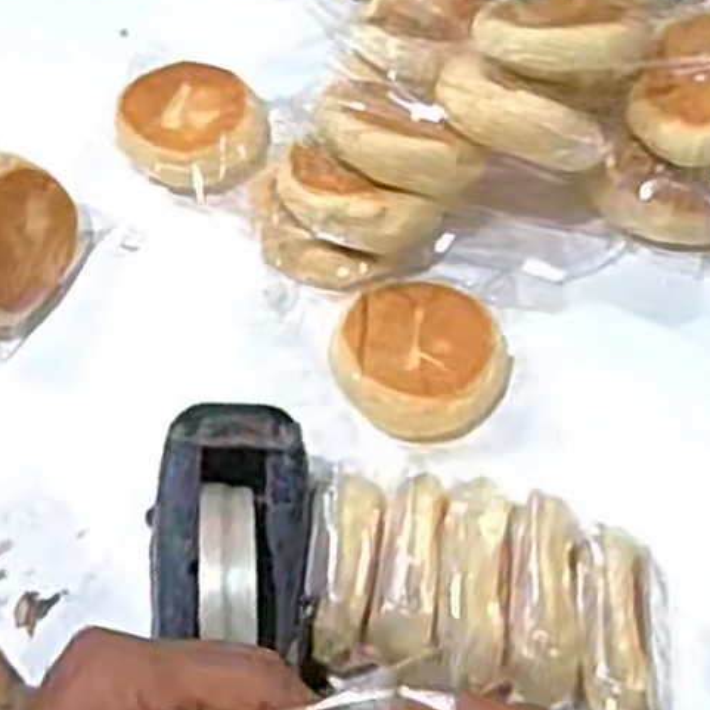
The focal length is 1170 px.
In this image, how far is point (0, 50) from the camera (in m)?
0.79

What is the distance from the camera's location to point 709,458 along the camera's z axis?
27.92 inches

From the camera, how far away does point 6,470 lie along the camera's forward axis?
0.67 m

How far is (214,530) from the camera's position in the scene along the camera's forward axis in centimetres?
54.0

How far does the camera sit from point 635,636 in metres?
0.56

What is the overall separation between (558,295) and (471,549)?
0.22 meters

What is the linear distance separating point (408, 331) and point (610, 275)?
147 mm

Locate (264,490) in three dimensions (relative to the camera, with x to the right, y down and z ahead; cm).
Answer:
(-4.4, 6.4, 56.5)

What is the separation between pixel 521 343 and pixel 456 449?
8.2 centimetres

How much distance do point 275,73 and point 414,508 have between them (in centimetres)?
34.7

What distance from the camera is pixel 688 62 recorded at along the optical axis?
74.3cm

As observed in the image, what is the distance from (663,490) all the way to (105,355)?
33.4cm

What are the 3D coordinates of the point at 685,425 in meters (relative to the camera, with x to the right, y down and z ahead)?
(0.192, 0.040, 0.716)

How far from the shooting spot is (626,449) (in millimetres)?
702

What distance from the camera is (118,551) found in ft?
2.15

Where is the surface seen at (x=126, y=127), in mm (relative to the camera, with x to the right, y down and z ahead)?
(-148, -147, 736)

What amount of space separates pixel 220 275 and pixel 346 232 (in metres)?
0.09

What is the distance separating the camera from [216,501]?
1.812ft
